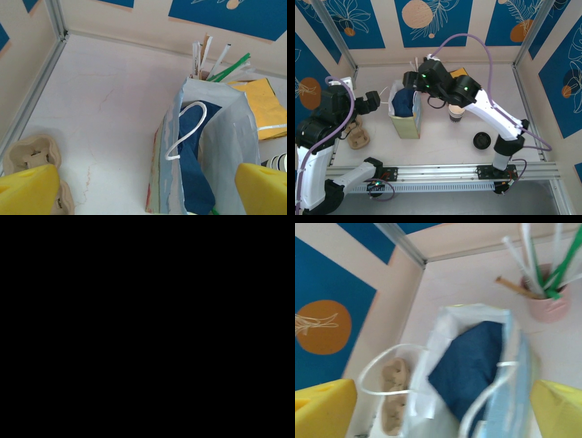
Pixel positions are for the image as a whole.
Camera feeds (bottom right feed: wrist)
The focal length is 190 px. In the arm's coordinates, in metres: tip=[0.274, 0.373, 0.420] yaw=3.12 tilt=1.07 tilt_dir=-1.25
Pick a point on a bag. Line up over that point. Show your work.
Bag: at (447, 326)
Spot straight below the gripper: (542, 418)
Gap right in the image ≈ -0.094 m
Gap up in the image ≈ 0.137 m
Image right, in the arm's axes = (cos(yaw), sin(yaw)) = (cos(3.12), sin(3.12)) = (-1.000, 0.022)
Image up, in the arm's axes = (-sin(yaw), cos(yaw)) = (-0.022, -1.000)
Move = gap right × image right + gap up × image up = -0.094 × (-1.000, 0.022) + 0.137 × (-0.022, -1.000) = (0.091, -0.139) m
Goal = tip + move = (0.274, 0.373) + (0.091, -0.139) = (0.365, 0.234) m
Length of the move = √(0.091² + (-0.139)²) = 0.166 m
Lined up before moving (within 0.02 m)? 0.166 ≥ 0.02, so no
